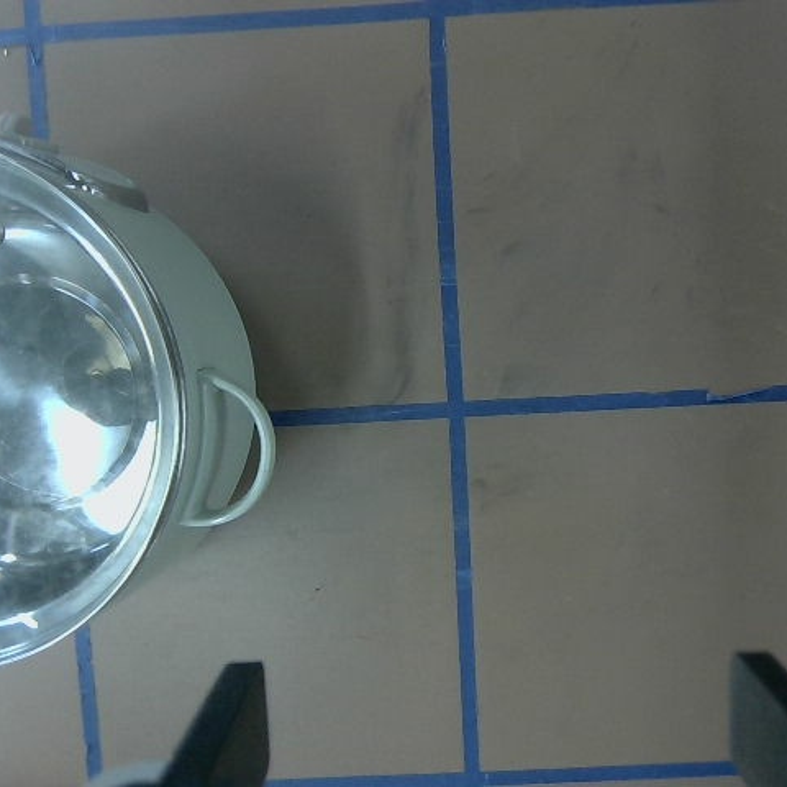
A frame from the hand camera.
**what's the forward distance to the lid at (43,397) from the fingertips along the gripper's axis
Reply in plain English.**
206 mm.

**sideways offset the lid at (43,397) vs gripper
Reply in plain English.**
Looks like 199 mm left.

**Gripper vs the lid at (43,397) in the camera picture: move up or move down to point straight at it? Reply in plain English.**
Shift up, then it points at the lid at (43,397).

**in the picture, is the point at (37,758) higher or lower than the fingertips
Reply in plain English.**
The point at (37,758) is lower in the picture.

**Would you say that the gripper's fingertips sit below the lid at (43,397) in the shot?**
Yes.

